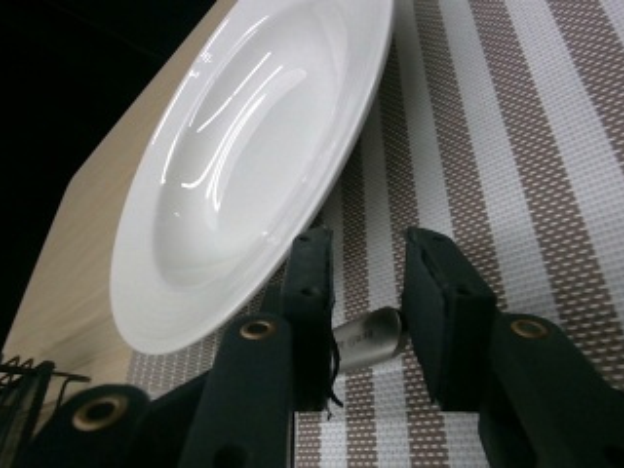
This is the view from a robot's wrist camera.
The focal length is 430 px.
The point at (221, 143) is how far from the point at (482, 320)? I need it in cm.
22.7cm
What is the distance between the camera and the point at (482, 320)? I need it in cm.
7.0cm
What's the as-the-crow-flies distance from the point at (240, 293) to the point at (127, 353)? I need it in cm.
19.8cm
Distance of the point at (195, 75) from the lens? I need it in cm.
28.0cm
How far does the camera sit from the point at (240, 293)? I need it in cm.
12.6cm
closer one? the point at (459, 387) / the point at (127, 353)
the point at (459, 387)
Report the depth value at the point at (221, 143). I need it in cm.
26.8cm
